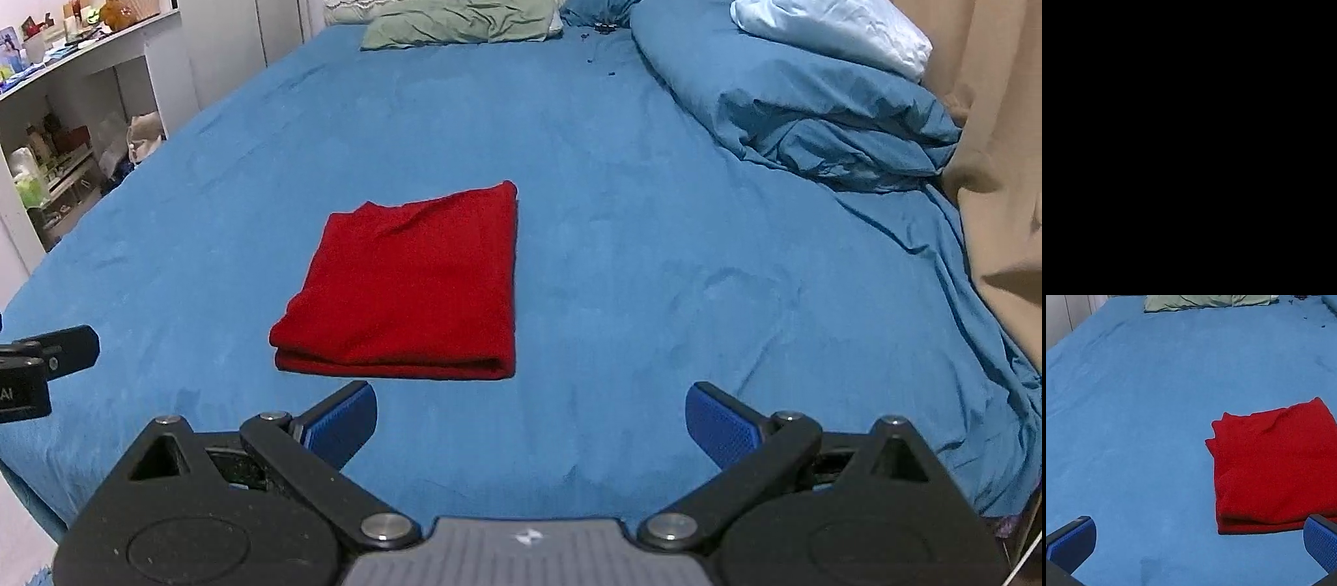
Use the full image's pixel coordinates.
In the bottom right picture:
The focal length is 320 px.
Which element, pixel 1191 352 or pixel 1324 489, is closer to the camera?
pixel 1324 489

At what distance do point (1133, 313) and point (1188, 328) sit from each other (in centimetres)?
39.1

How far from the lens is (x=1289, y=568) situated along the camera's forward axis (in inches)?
13.45

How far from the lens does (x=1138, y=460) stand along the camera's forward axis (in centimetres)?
53.5

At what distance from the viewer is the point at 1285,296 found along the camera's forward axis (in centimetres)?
153.6

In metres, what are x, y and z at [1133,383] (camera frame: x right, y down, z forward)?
(-0.146, -0.144, 0.795)

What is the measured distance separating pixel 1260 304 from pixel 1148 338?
2.077ft

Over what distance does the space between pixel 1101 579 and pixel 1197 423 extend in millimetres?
350

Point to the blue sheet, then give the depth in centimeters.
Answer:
(1160, 388), 75.2 centimeters

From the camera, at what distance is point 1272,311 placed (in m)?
1.301

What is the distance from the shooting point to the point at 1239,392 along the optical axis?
703 mm

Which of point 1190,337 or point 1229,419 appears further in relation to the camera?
point 1190,337

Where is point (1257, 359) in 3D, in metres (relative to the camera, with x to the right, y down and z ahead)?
(0.182, -0.223, 0.858)

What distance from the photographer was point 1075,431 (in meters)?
0.629

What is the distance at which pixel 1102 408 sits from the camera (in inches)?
27.50

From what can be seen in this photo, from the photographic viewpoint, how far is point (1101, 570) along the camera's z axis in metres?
0.360

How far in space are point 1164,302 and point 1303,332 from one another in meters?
0.707

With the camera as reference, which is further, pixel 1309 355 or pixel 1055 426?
pixel 1309 355
